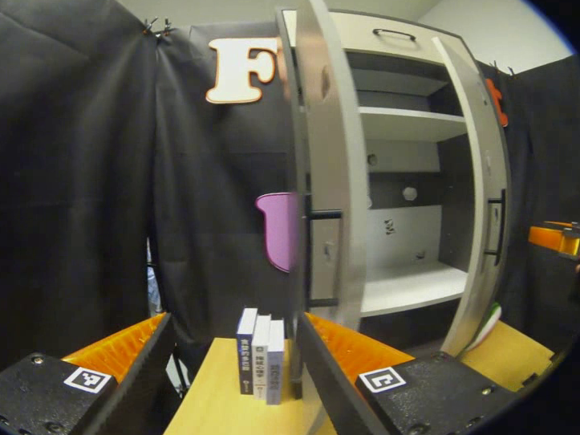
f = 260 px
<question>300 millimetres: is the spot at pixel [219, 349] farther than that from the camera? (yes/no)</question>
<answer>Yes</answer>
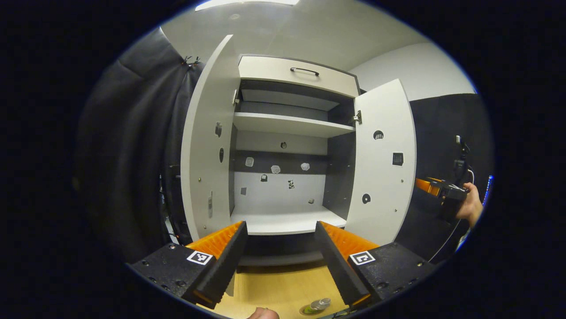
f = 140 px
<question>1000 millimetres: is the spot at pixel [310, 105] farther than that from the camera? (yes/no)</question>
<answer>No</answer>
